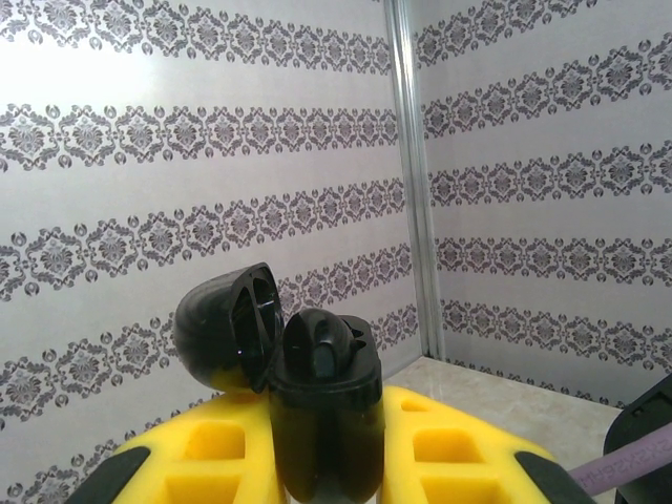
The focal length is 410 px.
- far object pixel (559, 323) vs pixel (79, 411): Pixel (559, 323).
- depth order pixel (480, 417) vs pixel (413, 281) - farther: Pixel (413, 281).
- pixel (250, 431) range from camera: 7 centimeters.
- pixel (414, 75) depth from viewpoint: 81 centimeters.
